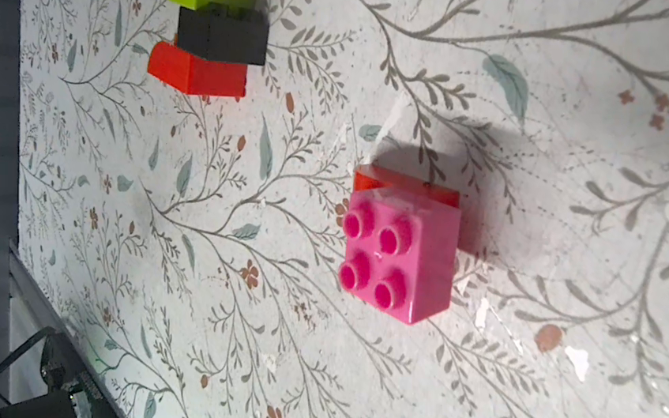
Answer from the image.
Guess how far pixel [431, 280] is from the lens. Approx. 16.3 cm
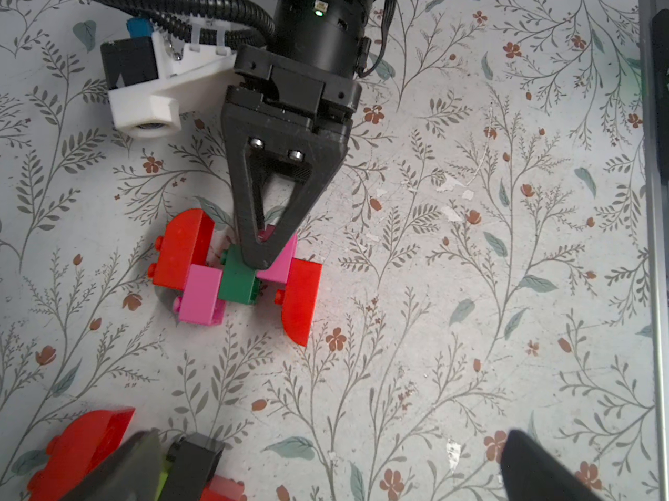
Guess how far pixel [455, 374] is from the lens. Approx. 24.5 cm
